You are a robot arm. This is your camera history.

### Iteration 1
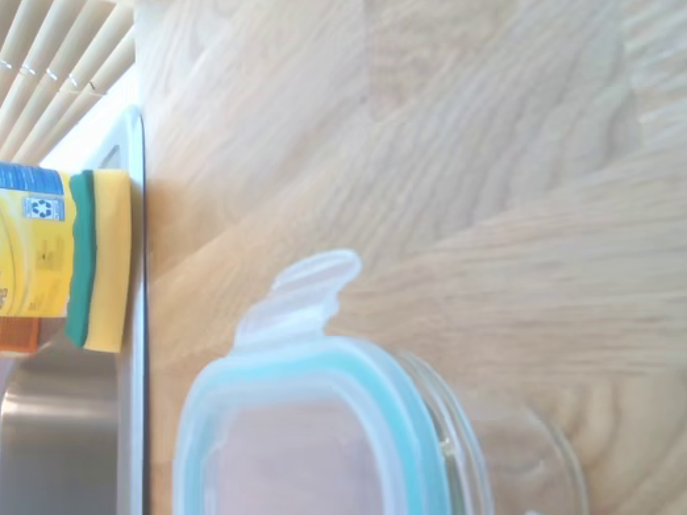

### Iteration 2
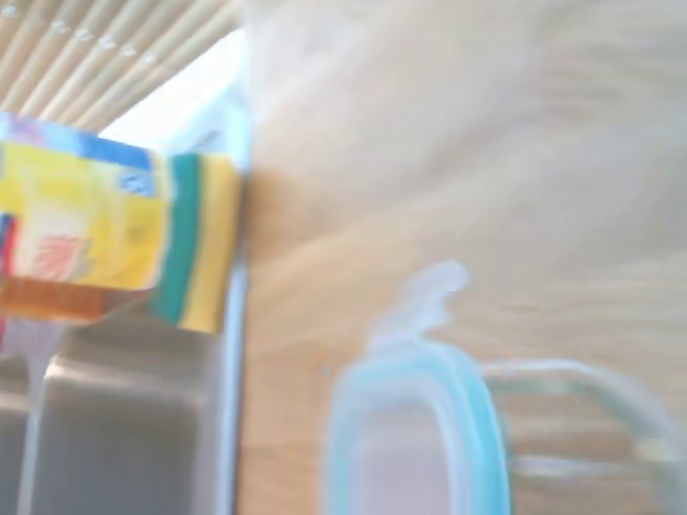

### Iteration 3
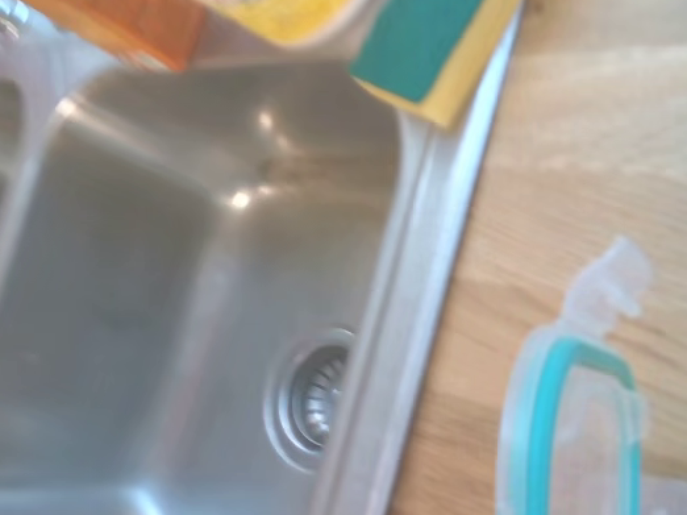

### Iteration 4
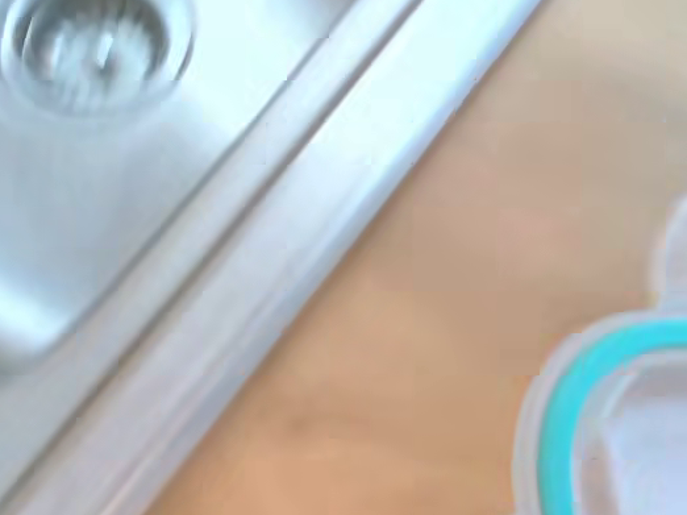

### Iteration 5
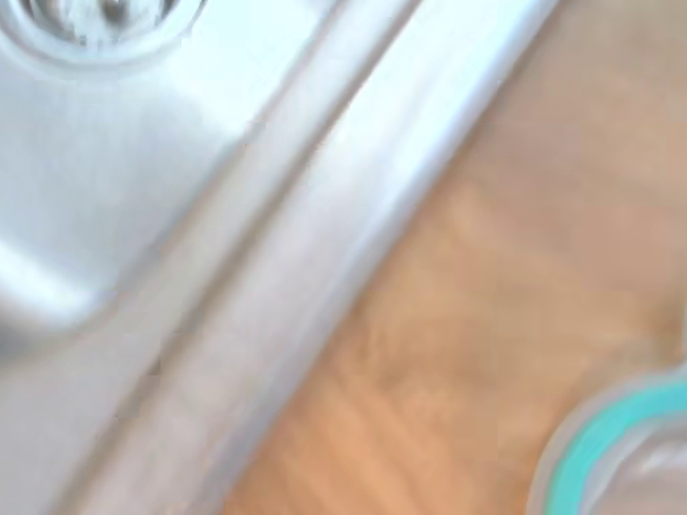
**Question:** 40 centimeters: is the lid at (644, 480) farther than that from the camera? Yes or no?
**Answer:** No.

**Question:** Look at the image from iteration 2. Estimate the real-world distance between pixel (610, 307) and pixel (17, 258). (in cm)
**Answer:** About 38.0 centimeters apart.

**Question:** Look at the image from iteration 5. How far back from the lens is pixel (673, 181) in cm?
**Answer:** Approximately 19.6 centimeters.

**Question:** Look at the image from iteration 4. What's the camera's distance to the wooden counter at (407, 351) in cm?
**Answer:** It's 21.2 centimeters away.

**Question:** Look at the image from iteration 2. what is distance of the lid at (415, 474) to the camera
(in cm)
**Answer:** Close to 32.0 centimeters.

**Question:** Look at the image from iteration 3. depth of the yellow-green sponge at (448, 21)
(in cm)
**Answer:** The yellow-green sponge at (448, 21) sits about 33.6 centimeters away.

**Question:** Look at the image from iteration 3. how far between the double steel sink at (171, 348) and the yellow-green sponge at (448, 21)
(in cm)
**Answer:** Looks like 41.4 centimeters.

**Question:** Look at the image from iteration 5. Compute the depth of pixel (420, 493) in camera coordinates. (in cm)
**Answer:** That's 18.3 centimeters.

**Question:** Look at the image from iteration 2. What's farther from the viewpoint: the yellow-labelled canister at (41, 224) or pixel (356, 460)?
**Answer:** I'd go with the yellow-labelled canister at (41, 224).

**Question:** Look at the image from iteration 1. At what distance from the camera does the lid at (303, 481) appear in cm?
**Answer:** Around 28.7 centimeters.

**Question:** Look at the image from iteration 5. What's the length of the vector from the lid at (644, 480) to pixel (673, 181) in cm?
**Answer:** About 7.2 centimeters apart.

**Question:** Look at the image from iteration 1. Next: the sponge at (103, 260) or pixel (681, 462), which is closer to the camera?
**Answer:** Pixel (681, 462) is nearer the lens.

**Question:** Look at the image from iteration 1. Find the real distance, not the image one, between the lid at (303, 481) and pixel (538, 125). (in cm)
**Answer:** That's roughly 15.3 centimeters.

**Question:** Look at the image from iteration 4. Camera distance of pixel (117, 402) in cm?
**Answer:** It's roughly 20.9 centimeters from the lens.

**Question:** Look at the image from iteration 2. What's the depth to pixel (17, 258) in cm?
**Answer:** 50.0 centimeters, roughly.

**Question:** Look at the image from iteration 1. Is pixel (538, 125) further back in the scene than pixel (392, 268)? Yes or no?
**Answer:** No.

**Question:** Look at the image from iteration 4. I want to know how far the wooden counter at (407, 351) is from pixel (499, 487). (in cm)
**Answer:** Around 4.2 centimeters.

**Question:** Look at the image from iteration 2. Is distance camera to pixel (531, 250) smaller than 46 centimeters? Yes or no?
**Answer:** Yes.

